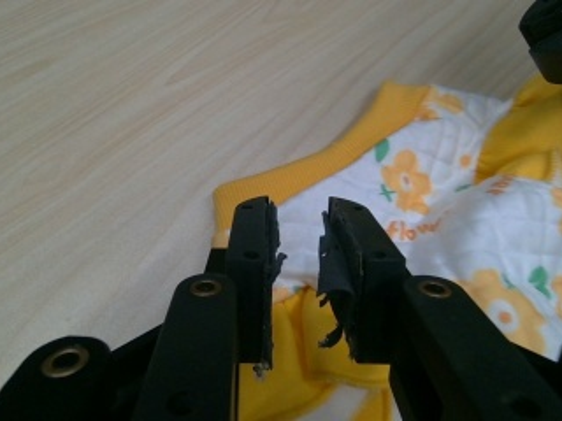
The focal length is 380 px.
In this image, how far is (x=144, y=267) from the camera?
0.159 metres

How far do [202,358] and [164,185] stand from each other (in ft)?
0.440

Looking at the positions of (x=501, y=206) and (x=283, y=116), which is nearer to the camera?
(x=501, y=206)

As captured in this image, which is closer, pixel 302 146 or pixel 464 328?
pixel 464 328

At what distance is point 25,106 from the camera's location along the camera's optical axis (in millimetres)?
189

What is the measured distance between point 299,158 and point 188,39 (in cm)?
10.7

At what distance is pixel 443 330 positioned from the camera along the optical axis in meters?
0.061

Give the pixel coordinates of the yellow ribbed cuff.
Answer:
(308,171)

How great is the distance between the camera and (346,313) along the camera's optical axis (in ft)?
0.272

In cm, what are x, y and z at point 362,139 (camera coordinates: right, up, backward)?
(3.7, 3.2, -17.5)

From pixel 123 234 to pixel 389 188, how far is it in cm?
11.7

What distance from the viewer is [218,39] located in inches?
8.65

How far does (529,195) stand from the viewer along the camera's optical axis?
15.4 cm

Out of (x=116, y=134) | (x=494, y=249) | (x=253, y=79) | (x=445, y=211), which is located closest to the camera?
(x=494, y=249)

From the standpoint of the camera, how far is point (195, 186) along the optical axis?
0.178m

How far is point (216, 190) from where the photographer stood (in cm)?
17.6

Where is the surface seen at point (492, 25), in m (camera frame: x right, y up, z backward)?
(0.133, 0.117, -0.244)

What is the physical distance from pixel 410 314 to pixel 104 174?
155 mm
